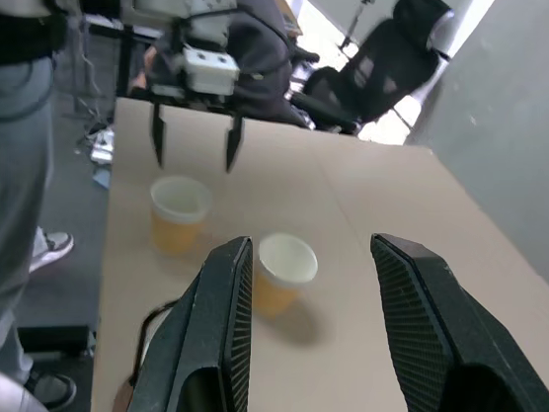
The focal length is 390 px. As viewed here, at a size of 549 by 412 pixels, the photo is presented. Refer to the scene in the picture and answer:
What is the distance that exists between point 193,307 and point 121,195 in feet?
1.705

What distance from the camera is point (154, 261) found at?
0.484 meters

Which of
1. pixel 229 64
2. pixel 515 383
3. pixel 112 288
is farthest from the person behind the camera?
pixel 112 288

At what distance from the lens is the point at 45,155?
2.121ft

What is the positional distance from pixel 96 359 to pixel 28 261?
0.496 m

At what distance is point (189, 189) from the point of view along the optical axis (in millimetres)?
482

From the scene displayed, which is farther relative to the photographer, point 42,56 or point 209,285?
point 42,56

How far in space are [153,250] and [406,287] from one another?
454mm

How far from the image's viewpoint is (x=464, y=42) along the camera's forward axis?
1.135 m

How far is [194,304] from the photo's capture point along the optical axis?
0.234 ft

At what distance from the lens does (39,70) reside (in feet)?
1.800

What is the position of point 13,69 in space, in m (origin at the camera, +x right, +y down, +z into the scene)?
(-0.348, -0.182, 0.510)

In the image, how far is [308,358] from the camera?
1.489ft

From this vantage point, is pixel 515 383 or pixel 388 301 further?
pixel 388 301

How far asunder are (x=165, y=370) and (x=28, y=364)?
113.6cm

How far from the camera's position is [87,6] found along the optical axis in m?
0.363

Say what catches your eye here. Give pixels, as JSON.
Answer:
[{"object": "office chair", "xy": [393, 57]}]

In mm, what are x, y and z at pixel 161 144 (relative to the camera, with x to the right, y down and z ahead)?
(-132, -71, 453)
